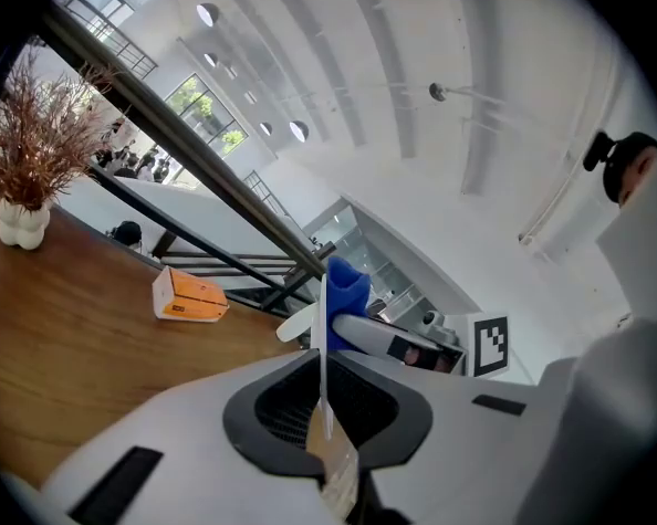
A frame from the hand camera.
<question>Depth reading at the surface at (358, 239)? Answer in meters.</question>
<answer>4.94 metres.</answer>
<question>please estimate depth for the surface at (244, 126)
Answer in meters.</question>
<answer>4.72 metres.</answer>
<question>The surface at (333, 210) farther than the surface at (235, 355) by? Answer in meters.</question>
<answer>3.38 metres.</answer>
<question>nearer the camera? the surface at (200, 241) or the surface at (445, 160)</question>
<answer>The surface at (200, 241).</answer>
<question>the camera and the surface at (313, 198) more than 2.4 metres apart?</question>
<answer>Yes.</answer>
<question>How far is the surface at (200, 241) to the surface at (235, 355)? Answer in meters.</question>
<answer>0.36 metres.</answer>
